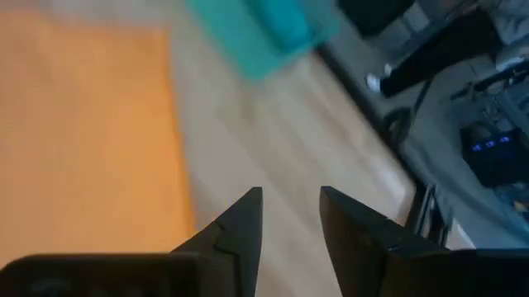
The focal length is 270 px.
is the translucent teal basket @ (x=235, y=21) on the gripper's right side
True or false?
false
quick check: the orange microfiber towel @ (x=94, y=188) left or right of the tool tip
left
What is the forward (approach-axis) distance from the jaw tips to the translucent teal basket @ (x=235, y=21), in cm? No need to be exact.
32 centimeters along the approach axis.
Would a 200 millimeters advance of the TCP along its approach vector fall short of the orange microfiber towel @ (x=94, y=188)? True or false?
false
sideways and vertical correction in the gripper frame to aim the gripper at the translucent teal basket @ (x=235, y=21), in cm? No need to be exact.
The sideways and vertical offset from the gripper's axis to the translucent teal basket @ (x=235, y=21) is 5 centimeters to the left and 9 centimeters up.
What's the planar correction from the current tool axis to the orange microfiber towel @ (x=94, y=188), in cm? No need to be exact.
The gripper should go 15 centimeters to the left and 5 centimeters down.
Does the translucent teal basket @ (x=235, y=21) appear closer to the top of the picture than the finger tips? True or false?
True.
